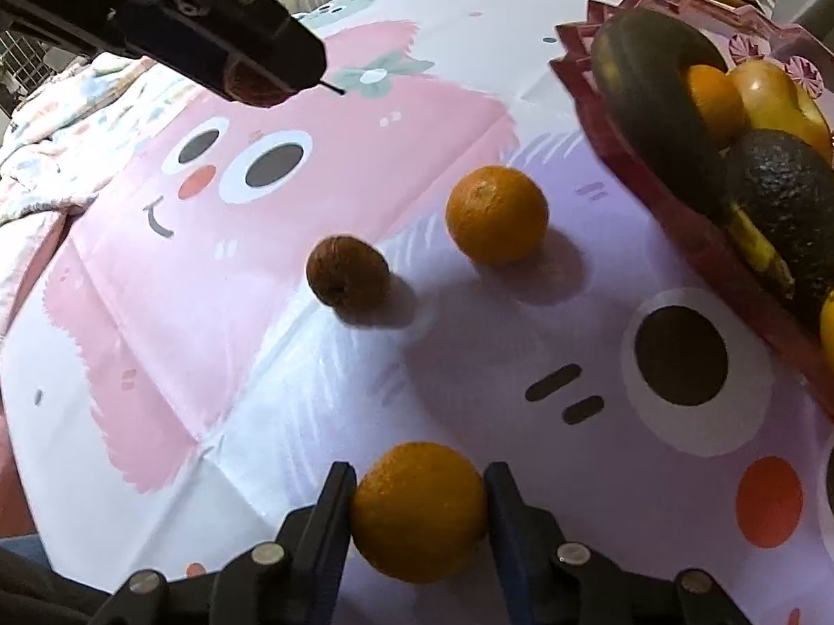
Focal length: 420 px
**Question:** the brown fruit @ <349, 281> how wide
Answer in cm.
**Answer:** ~3.5 centimeters

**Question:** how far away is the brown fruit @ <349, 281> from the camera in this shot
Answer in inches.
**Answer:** ~6.2 inches

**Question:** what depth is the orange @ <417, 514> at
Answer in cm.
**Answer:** ~9.8 centimeters

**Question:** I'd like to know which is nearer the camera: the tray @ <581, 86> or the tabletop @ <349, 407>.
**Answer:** the tray

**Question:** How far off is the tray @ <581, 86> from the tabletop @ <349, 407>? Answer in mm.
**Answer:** ~141 millimeters

